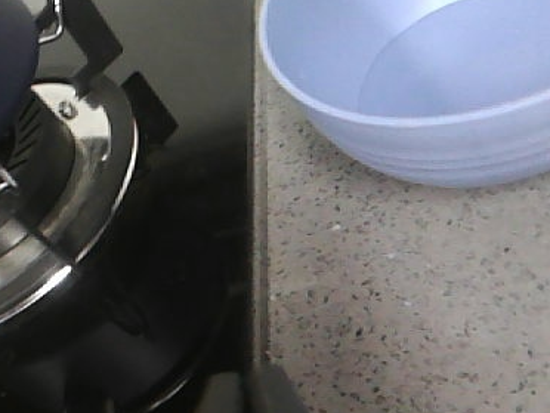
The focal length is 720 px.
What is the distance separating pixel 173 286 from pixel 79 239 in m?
0.058

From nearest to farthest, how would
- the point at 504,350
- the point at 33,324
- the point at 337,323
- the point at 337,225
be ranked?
the point at 504,350 → the point at 337,323 → the point at 337,225 → the point at 33,324

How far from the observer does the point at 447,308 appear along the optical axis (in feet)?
0.848

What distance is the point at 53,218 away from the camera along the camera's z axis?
344 millimetres

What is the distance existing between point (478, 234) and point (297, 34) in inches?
4.13

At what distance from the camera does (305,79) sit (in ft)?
0.936

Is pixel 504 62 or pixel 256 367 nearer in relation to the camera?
pixel 256 367

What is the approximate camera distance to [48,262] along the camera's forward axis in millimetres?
330

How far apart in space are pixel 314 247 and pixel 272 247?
0.019m

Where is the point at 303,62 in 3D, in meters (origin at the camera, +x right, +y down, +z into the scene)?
(0.011, -0.057, 0.289)

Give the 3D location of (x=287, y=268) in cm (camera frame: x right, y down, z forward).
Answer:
(0.5, 2.5, 29.5)

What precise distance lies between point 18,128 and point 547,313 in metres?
0.253

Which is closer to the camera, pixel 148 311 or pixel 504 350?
pixel 504 350

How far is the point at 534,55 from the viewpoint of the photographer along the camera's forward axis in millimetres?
301

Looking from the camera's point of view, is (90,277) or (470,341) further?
(90,277)

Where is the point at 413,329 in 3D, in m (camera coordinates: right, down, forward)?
(0.049, 0.044, 0.258)

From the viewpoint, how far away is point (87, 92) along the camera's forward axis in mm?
398

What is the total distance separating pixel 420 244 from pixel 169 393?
4.39 inches

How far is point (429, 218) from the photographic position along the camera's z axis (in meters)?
0.284

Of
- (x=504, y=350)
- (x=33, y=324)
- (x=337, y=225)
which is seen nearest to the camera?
(x=504, y=350)

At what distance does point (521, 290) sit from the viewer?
0.252 metres

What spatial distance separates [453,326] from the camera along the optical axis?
0.253 meters

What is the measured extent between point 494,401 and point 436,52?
157mm
